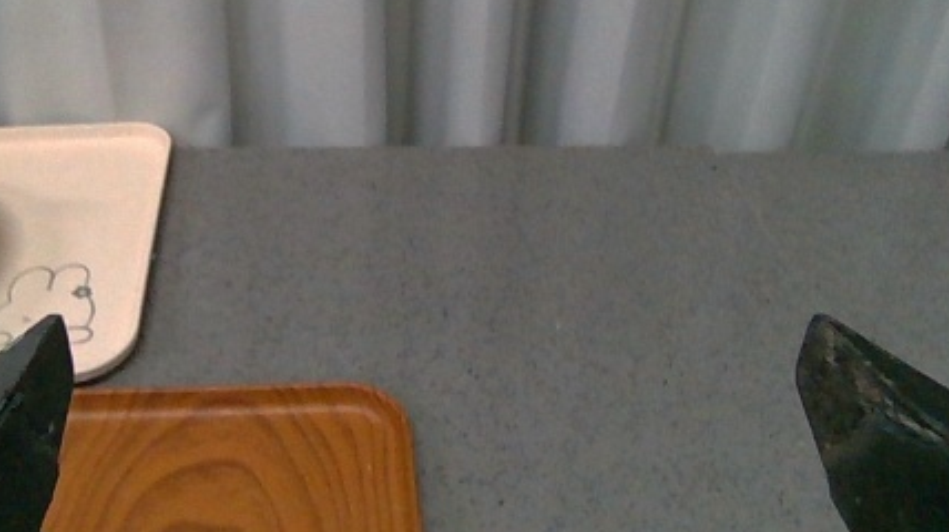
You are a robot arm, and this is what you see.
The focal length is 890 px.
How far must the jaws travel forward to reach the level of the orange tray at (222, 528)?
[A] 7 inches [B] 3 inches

[A] 7 inches

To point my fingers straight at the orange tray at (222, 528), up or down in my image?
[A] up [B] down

[B] down

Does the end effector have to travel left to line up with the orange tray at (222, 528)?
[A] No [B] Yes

[B] Yes

